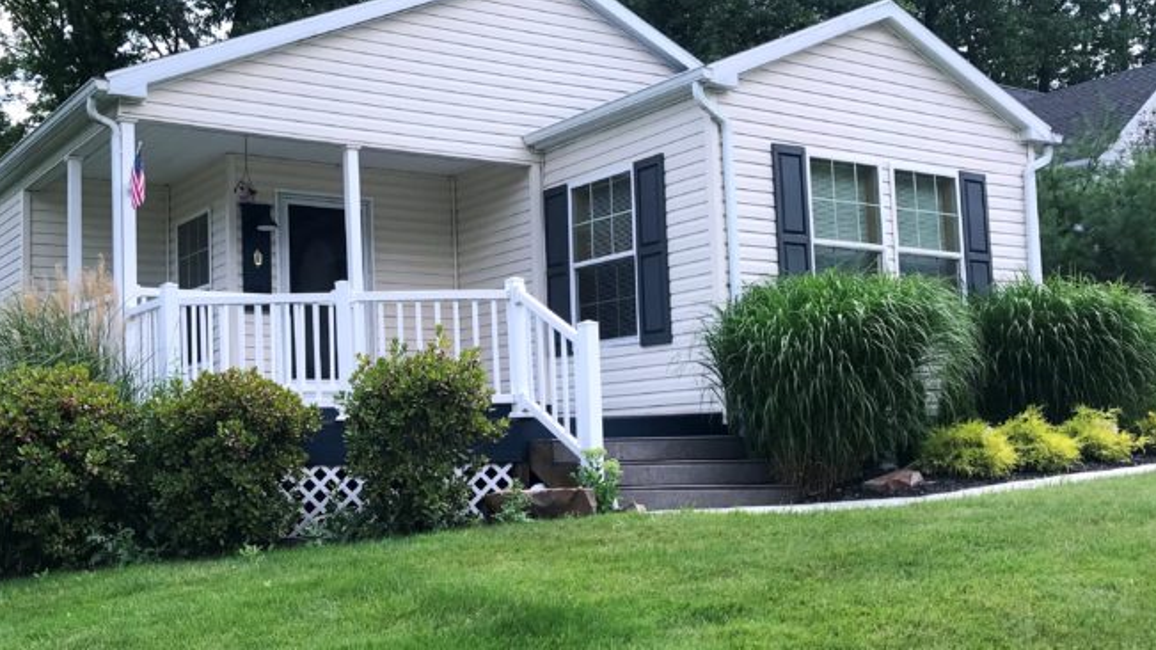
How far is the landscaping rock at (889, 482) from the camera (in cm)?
803.1
